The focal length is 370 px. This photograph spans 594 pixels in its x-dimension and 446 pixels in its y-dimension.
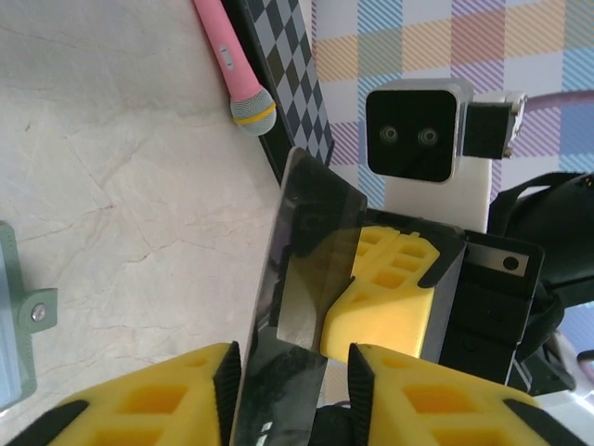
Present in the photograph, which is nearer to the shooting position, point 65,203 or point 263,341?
point 263,341

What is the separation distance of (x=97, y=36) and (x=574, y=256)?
0.338 m

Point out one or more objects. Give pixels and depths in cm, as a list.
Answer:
- dark grey credit card (306, 242): 9.4 cm

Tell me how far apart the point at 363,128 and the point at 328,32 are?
218 mm

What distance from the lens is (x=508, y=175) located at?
65.2 centimetres

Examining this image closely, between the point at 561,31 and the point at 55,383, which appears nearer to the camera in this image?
the point at 55,383

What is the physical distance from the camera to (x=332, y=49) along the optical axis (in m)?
0.759

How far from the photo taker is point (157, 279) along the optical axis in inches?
12.66

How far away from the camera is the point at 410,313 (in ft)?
0.379

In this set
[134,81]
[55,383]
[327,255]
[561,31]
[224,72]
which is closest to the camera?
[327,255]

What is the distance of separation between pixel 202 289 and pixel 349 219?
0.303m

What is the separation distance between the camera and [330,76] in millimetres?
763

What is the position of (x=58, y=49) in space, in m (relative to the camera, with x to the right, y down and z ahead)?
(-0.151, -0.113, 0.233)

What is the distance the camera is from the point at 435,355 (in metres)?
0.141

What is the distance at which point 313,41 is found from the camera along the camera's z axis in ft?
2.398

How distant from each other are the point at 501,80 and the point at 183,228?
625 mm

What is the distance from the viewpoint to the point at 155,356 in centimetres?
32.1

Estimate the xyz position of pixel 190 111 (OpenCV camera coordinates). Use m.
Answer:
(-0.100, -0.111, 0.361)
